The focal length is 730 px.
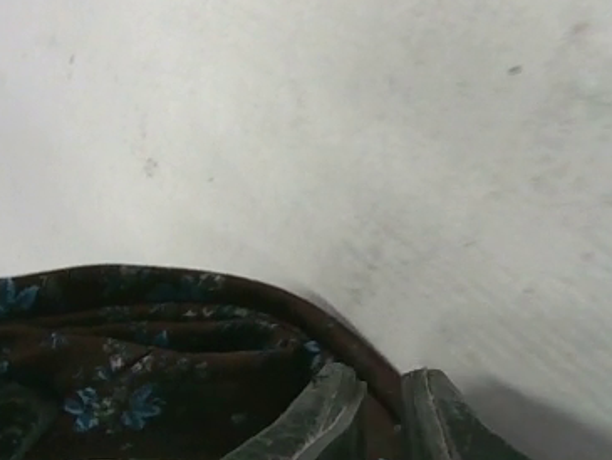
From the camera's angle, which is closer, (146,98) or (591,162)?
(591,162)

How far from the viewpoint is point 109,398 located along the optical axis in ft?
0.513

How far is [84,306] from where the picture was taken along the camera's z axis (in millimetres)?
170

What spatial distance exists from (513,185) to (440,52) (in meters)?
0.037

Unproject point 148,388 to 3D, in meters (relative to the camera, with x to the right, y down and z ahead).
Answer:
(-0.033, 0.034, 0.156)

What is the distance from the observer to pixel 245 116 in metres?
0.223

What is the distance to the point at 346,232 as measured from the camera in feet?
0.610

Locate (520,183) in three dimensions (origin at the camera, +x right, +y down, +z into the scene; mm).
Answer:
(44, -9, 144)

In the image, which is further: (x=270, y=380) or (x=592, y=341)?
(x=270, y=380)

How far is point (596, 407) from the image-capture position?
129 millimetres

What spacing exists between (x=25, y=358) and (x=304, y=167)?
8.5 centimetres

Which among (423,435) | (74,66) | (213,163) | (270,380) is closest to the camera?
(423,435)

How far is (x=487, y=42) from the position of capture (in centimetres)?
15.3

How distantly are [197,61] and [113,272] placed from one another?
0.096 metres

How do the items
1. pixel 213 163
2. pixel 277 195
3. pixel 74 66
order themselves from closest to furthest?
pixel 277 195
pixel 213 163
pixel 74 66

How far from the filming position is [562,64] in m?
0.138

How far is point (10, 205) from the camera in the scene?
1.274 feet

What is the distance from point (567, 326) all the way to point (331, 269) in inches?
2.80

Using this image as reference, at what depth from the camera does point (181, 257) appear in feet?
0.825

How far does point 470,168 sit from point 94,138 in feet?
0.640

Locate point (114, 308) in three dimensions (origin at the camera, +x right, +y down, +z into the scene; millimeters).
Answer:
(-43, 18, 172)

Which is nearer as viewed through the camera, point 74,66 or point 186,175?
point 186,175

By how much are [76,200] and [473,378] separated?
21.9 centimetres
